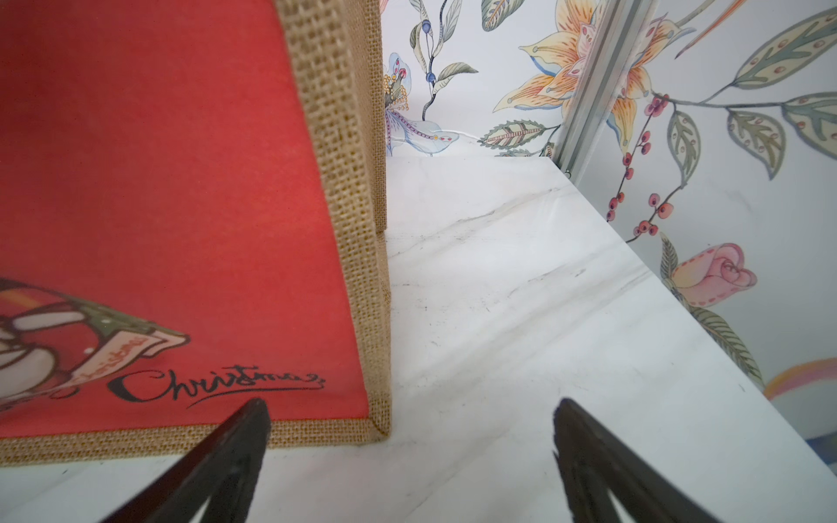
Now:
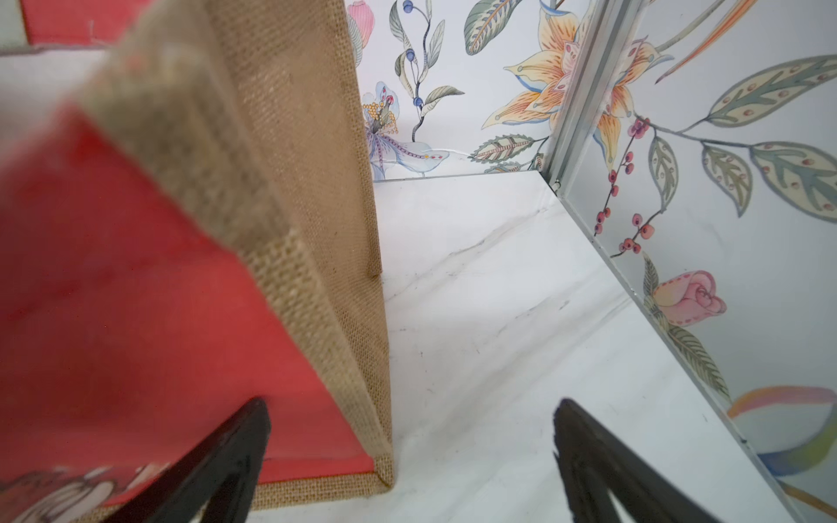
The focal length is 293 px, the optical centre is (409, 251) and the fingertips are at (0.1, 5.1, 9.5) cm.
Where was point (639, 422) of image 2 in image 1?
[668, 389]
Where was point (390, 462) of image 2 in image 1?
[388, 410]
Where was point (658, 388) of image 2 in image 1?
[686, 356]
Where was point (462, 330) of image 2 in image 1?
[471, 288]
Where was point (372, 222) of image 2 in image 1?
[381, 181]
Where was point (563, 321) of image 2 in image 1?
[579, 287]
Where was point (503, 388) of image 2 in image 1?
[516, 346]
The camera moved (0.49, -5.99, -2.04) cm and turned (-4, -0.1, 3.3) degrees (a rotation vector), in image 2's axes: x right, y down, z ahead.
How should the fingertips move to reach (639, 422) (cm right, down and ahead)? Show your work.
Match in image 1: (668, 389)
Lens distortion: small
Corrected for the turn = (668, 389) rotated by (4, 0.1, -3.3) degrees = (668, 350)
Shift in y = 350 - 422 = -72 px
Pixels from centre = 350 - 251 = 99 px
Depth = (focal length * move down - pixels from centre * move ahead) / shift = (293 * (-5.99) - 99 * (-2.04)) / (-72) = (-1755.07 - (-201.96)) / (-72) = -1553.11 / (-72) = 21.6 cm
Right of the camera ≈ 17.0 cm
Down from the camera ≈ 11.8 cm
From the fingertips = (right, down, depth) - fingertips = (17.0, 11.8, 21.6) - (0.1, 5.1, 9.5) = (16.9, 6.7, 12.1) cm
Between the fingers? no
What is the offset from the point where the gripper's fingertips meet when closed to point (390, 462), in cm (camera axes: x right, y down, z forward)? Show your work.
Match in image 1: (388, 410)
Lens distortion: small
Corrected for the turn = (388, 410) rotated by (4, 0.1, -3.3) degrees = (398, 385)
Shift in y = 385 - 462 = -77 px
Pixels from centre = 385 - 251 = 134 px
Depth = (focal length * move down - pixels from centre * move ahead) / shift = (293 * (-5.99) - 134 * (-2.04)) / (-77) = (-1755.07 - (-273.36)) / (-77) = -1481.71 / (-77) = 19.2 cm
Right of the camera ≈ -1.2 cm
Down from the camera ≈ 13.0 cm
From the fingertips = (right, down, depth) - fingertips = (-1.2, 13.0, 19.2) - (0.1, 5.1, 9.5) = (-1.3, 7.9, 9.7) cm
Between the fingers? no
